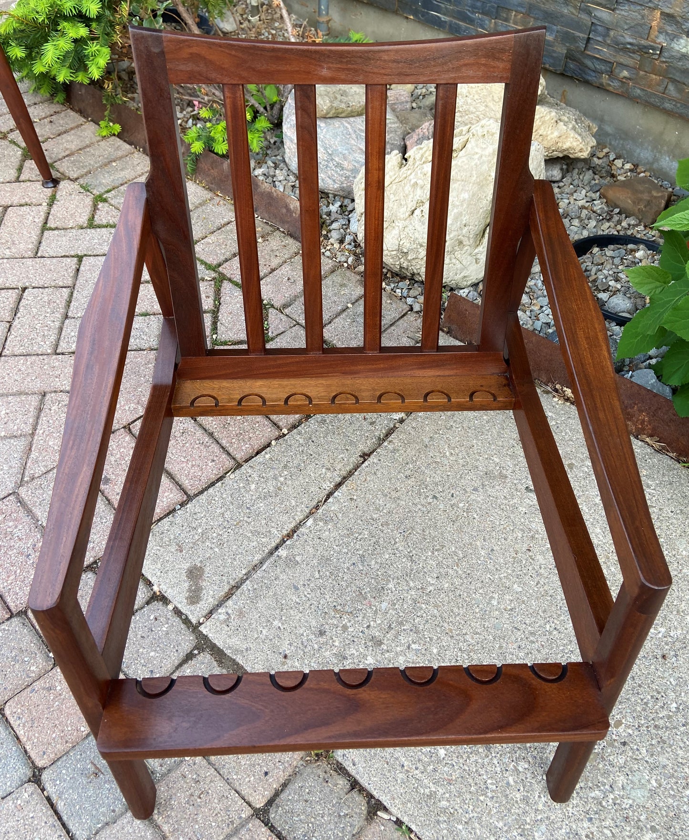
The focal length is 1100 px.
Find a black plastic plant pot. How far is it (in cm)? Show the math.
Position in the image: (608, 244)
Edges: (610, 234), (619, 326)
Apparent size = √((619 - 610)² + (326 - 234)²) = 92 px
Actual size ≈ 19.4 cm
Depth = focal length · actual size / apparent size = 1100 · 19.4 / 92 = 232.0 cm
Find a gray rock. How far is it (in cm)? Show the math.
Position in the image: (338, 147)
Edges: (284, 146), (404, 149)
Apparent size = √((404 - 284)² + (149 - 146)²) = 120 px
Actual size ≈ 27.4 cm
Depth = focal length · actual size / apparent size = 1100 · 27.4 / 120 = 251.2 cm
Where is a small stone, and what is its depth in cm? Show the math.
Position in the image: (638, 197)
Edges: (601, 190), (666, 204)
Apparent size = √((666 - 601)² + (204 - 190)²) = 66 px
Actual size ≈ 14.7 cm
Depth = focal length · actual size / apparent size = 1100 · 14.7 / 66 = 245.0 cm
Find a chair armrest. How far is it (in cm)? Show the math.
Position in the image: (598, 405)
Edges: (537, 181), (654, 611)
Apparent size = √((654 - 537)² + (611 - 181)²) = 446 px
Actual size ≈ 55.7 cm
Depth = focal length · actual size / apparent size = 1100 · 55.7 / 446 = 137.4 cm
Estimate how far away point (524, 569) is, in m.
1.782
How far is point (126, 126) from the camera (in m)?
2.750
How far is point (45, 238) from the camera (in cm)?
241.6
